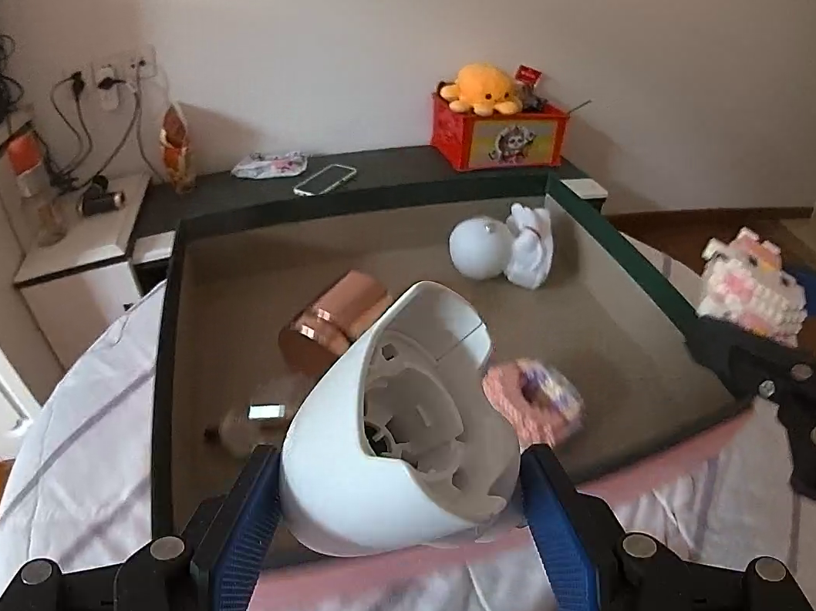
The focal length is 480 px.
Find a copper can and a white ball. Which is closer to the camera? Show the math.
Copper can: pixel (347, 309), depth ≈ 23.8 cm
White ball: pixel (480, 243), depth ≈ 29.9 cm
Depths: 23.8 < 29.9
Closer: copper can
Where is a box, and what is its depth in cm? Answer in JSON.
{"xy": [527, 139], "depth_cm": 115.2}
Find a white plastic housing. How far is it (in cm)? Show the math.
Position in the image: (402, 393)
Opposite edges: (288, 433), (490, 404)
Span in pixels = √((490 − 288)² + (433 − 404)²) = 204 px
Real span ≈ 4.5 cm
Depth = focal length × real span ÷ span in pixels = 480 × 4.5 ÷ 204 = 10.6 cm
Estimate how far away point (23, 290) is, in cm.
81.2
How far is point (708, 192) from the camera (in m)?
1.780
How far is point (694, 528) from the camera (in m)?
0.194
